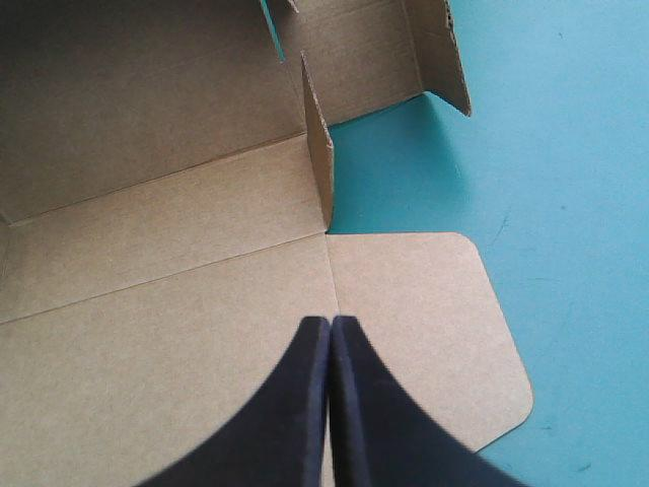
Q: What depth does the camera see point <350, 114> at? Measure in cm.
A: Approximately 42.6 centimeters.
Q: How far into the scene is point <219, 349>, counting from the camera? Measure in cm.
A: Approximately 33.7 centimeters.
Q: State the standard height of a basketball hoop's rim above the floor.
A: 10 feet (about 3.05 m)
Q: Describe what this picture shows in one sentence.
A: An unfolded brown cardboard box with its flaps open lies on a teal surface, with the dark tips of a gripper at the bottom edge.
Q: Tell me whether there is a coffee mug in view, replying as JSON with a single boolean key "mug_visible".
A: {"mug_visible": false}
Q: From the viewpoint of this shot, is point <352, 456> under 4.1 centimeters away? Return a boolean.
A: False
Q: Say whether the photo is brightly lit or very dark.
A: Brightly lit
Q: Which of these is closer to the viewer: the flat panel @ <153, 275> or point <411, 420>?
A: Point <411, 420>.
